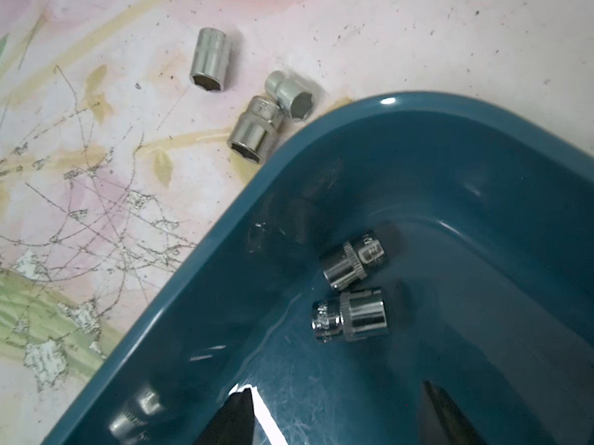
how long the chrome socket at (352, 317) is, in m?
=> It's 0.030 m long.
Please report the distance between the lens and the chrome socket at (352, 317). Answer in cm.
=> 13.1 cm or so.
